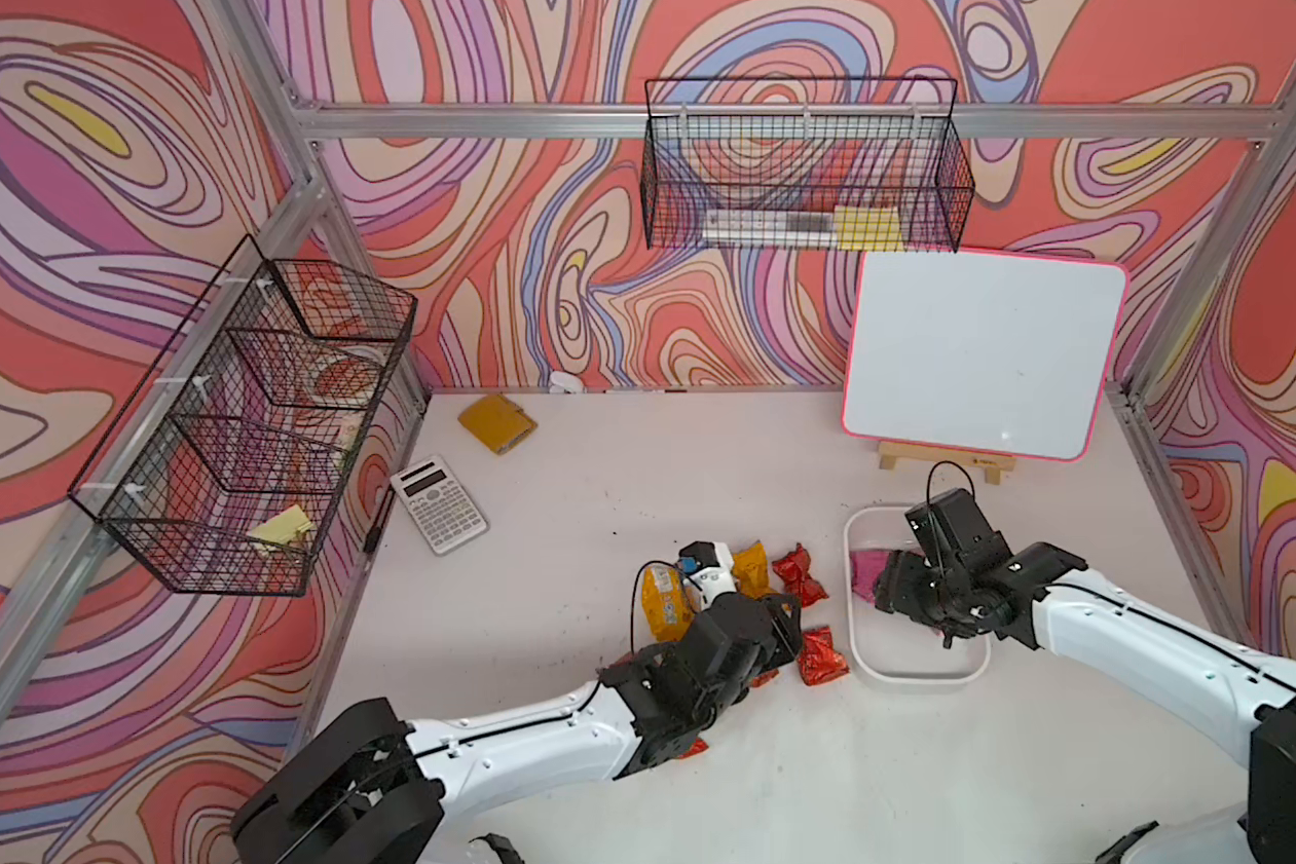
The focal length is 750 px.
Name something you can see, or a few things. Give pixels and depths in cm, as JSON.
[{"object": "grey calculator", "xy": [436, 501], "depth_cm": 106.8}, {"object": "yellow note in left basket", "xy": [289, 526], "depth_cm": 72.5}, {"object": "yellow square pad", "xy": [501, 423], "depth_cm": 118.0}, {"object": "pink framed whiteboard", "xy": [983, 353], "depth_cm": 102.7}, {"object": "yellow sticky notes", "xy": [861, 227], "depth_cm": 83.6}]
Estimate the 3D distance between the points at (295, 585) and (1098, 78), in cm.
103.7
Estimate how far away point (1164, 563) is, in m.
1.032
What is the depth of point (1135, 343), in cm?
121.0
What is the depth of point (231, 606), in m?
0.832
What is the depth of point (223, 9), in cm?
79.0
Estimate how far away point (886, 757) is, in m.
0.862
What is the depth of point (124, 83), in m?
0.683
